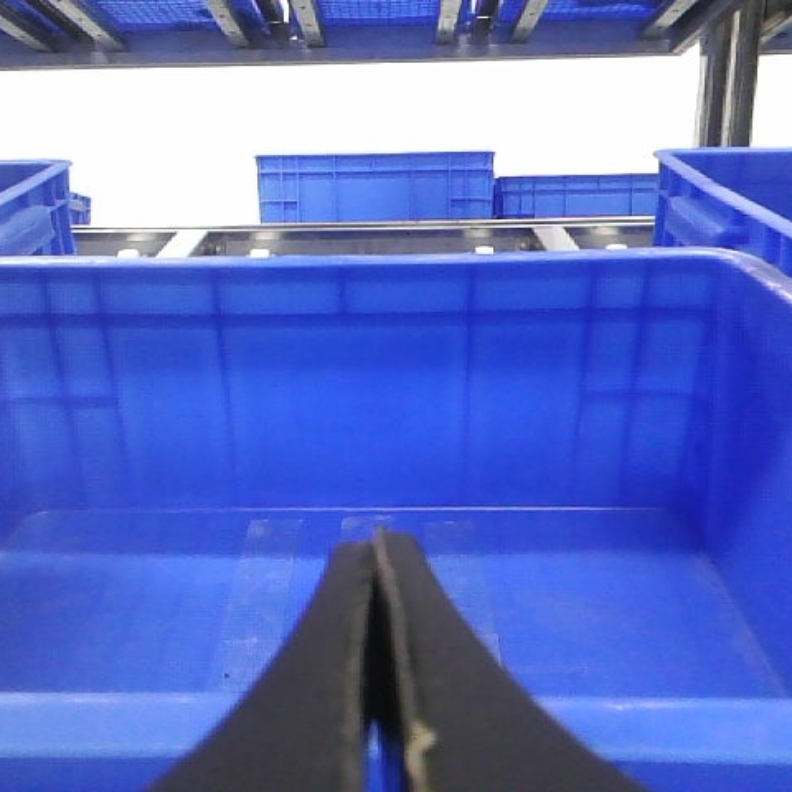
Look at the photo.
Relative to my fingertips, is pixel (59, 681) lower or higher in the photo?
In the photo, pixel (59, 681) appears lower than the fingertips.
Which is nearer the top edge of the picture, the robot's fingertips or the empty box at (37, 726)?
The robot's fingertips are nearer the top of the picture than the empty box at (37, 726).
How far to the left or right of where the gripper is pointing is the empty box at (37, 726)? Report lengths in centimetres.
6.9 cm left, roughly.
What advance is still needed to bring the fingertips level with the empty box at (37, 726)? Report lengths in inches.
1.3 in from the fingertips.
